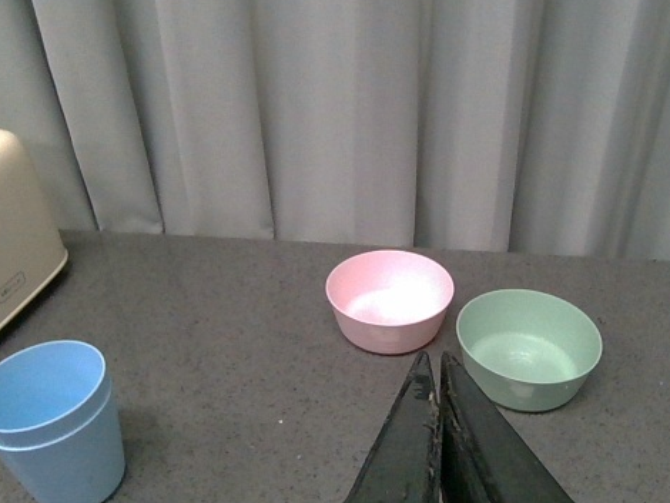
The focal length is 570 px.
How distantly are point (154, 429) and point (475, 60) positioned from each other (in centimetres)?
44.9

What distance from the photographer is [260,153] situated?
647 millimetres

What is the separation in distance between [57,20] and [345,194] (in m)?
0.34

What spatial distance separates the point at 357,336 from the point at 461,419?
1.419ft

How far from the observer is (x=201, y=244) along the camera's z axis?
27.46 inches

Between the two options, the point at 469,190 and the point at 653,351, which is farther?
the point at 469,190

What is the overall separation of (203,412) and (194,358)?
69 millimetres

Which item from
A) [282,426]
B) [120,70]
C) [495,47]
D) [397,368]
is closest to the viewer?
[282,426]

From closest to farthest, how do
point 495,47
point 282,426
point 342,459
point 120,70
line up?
point 342,459 → point 282,426 → point 495,47 → point 120,70

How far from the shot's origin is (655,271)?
0.62 metres

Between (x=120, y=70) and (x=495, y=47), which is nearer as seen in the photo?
(x=495, y=47)

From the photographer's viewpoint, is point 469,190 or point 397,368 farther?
point 469,190

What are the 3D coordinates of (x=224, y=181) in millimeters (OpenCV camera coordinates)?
(-126, -81, 662)

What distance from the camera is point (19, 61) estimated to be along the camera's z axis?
0.62m

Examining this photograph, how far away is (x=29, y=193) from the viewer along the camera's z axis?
0.58 m

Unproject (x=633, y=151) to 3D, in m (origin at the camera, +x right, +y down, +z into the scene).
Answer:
(0.340, -0.114, 0.620)

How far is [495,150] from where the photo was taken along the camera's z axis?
59.7cm

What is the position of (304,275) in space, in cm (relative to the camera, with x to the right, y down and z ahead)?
(-3.3, 2.6, 63.2)

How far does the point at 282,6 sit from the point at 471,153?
24.8 cm

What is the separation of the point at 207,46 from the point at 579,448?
49.3cm

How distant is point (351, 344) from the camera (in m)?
0.53

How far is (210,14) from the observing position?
0.55 m

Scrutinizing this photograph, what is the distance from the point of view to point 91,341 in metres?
0.56
